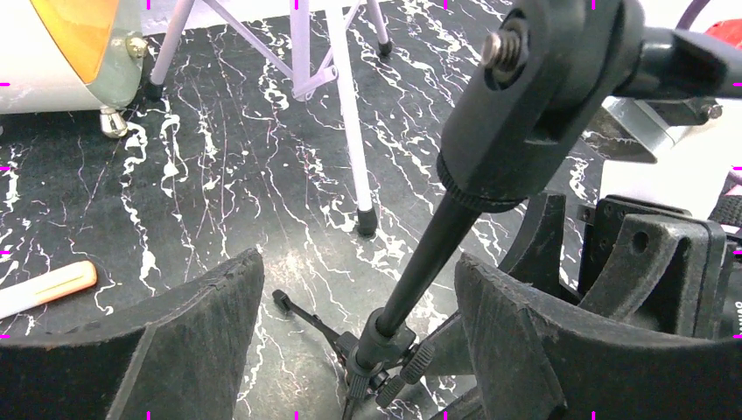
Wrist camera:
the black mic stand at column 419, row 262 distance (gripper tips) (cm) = 3.9
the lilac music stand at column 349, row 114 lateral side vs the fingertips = left
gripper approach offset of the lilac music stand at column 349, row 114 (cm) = 19.2
